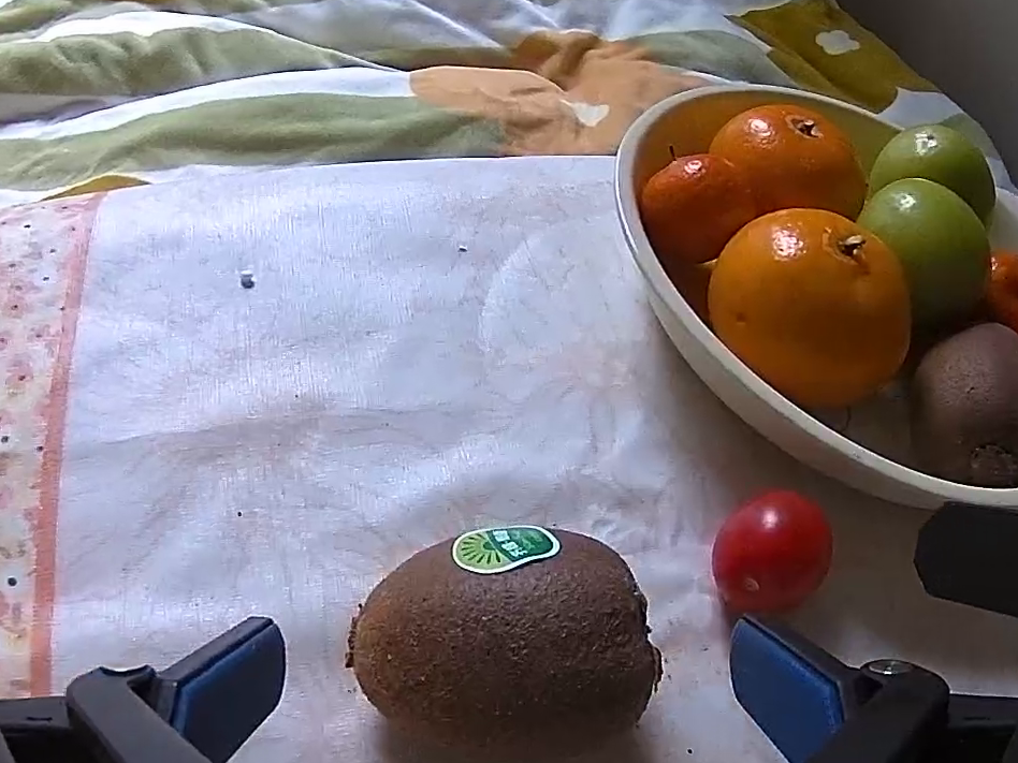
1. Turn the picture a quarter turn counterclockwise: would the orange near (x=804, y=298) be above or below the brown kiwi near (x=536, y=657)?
above
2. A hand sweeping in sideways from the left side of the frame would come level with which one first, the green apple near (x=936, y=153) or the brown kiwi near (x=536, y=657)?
the brown kiwi
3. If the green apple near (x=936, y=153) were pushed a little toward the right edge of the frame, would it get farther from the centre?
yes
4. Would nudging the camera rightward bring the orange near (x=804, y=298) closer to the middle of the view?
yes
